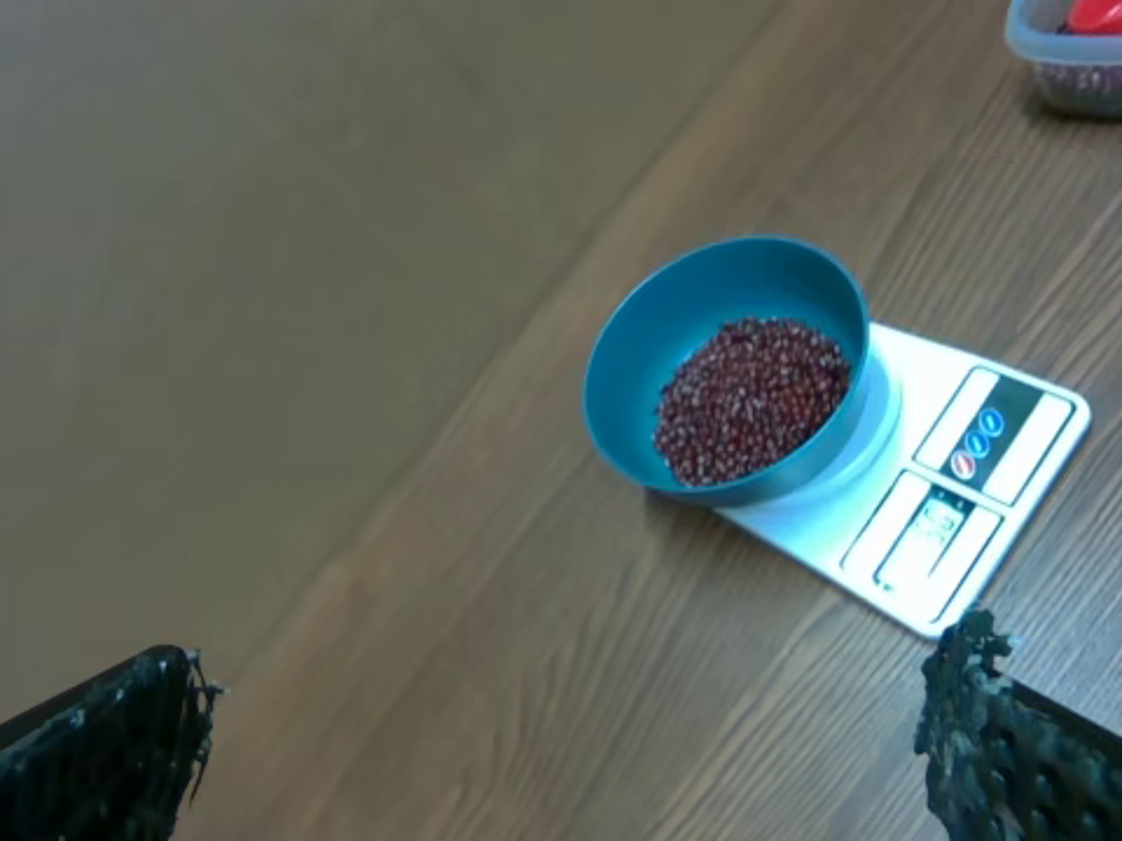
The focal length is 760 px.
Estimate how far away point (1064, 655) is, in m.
0.356
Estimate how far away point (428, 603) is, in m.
0.584
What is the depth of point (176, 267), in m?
0.506
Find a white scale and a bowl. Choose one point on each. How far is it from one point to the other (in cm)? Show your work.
White scale: at (903, 524), depth ≈ 40.6 cm
Bowl: at (758, 276), depth ≈ 47.2 cm
Offset in the image plane ≈ 15.8 cm
Depth offset = 47.2 − 40.6 = 6.6 cm
Distance = √(offset in the image plane² + depth offset²) = √(15.8² + 6.6²) = 17.1 cm
